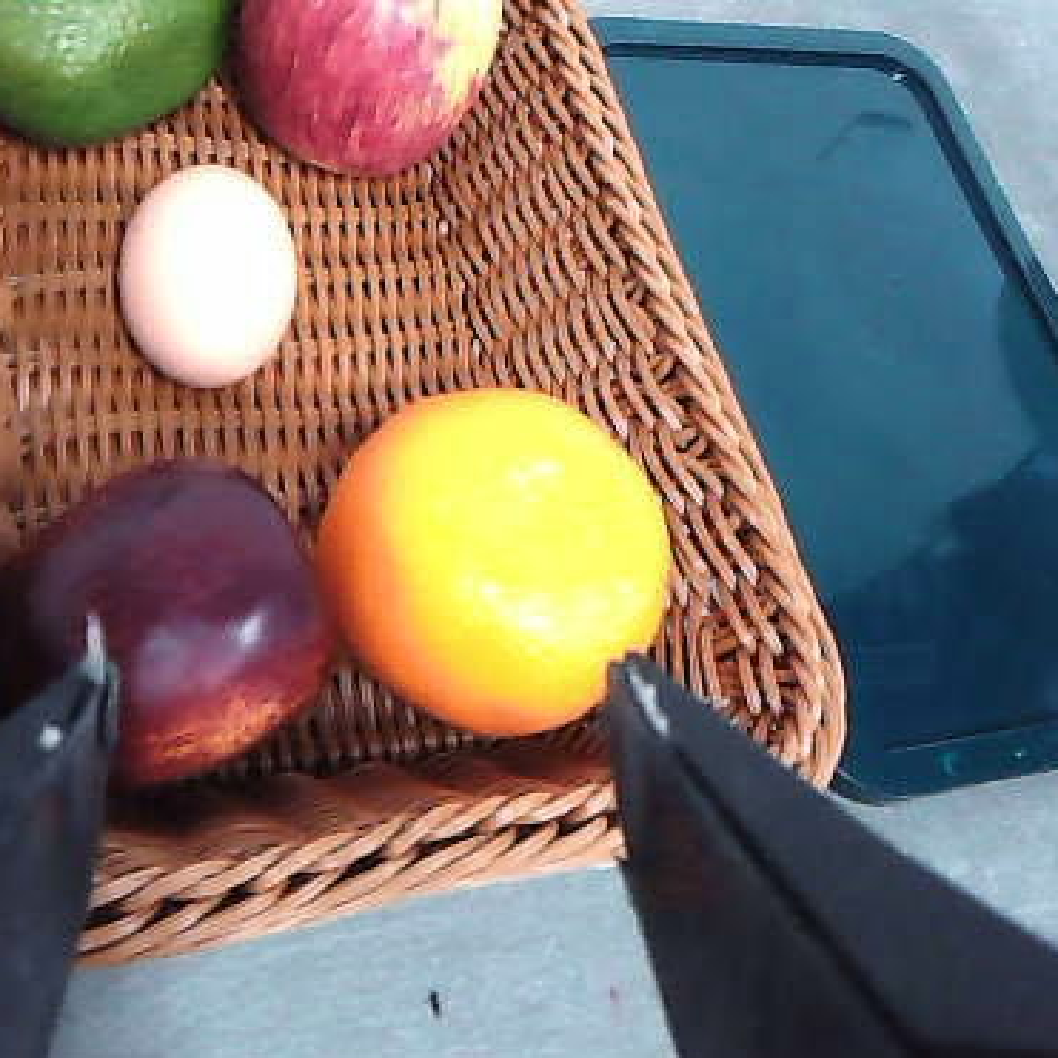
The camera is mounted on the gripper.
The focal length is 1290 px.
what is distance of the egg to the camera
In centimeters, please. around 30.8 cm
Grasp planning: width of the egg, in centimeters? around 4.3 cm
